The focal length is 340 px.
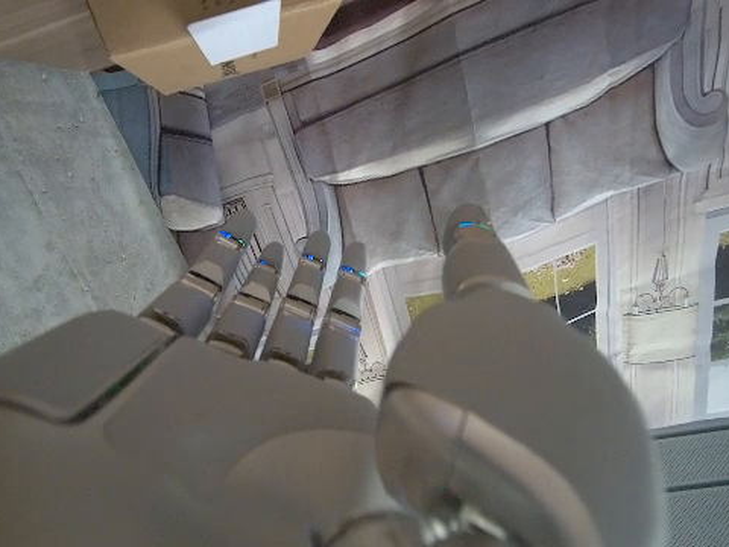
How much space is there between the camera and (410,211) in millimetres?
614

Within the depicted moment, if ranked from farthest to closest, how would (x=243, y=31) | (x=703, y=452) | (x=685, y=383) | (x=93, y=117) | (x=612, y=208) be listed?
(x=703, y=452) → (x=685, y=383) → (x=612, y=208) → (x=93, y=117) → (x=243, y=31)

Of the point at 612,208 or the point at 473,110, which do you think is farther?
the point at 612,208

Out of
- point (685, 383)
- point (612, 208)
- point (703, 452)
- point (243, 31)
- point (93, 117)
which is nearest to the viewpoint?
point (243, 31)

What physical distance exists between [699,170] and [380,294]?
543 millimetres

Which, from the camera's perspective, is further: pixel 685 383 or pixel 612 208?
pixel 685 383

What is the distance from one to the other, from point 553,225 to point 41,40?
73.2 cm

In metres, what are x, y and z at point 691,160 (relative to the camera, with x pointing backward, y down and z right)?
(-0.586, -0.165, 0.515)

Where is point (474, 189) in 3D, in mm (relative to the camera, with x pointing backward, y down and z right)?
(-566, -125, 175)

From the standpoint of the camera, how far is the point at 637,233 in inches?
24.93

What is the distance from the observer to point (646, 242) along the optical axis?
63.8 cm

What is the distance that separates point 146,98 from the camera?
496 millimetres

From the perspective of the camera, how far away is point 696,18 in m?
0.518

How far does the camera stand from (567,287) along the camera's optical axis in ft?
2.116

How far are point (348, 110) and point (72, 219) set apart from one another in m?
0.424

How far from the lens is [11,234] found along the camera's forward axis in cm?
33.7

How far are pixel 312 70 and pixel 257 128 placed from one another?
0.117m

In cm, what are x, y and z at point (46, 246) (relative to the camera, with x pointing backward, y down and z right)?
(-37.6, -3.0, -38.3)

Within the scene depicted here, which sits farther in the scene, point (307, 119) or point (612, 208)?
point (612, 208)

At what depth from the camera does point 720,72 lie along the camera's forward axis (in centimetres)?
54.5

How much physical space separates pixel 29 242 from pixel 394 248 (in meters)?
0.520

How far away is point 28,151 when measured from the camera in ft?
1.230

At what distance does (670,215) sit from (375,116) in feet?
1.711
